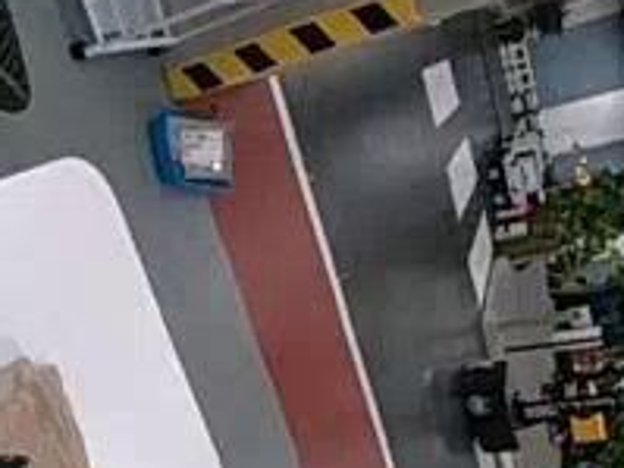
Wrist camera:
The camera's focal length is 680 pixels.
nearer of the spot at pixel (170, 403) and the spot at pixel (453, 127)	The spot at pixel (170, 403)
the spot at pixel (537, 73) observed depth	12.35 m
camera-to-spot at pixel (515, 303) distance	8.46 m
front-most of the spot at pixel (365, 325), the spot at pixel (497, 463)	The spot at pixel (365, 325)
depth to the spot at pixel (475, 343)	6.21 m
range the spot at pixel (475, 343) to the spot at pixel (453, 127)	2.55 m
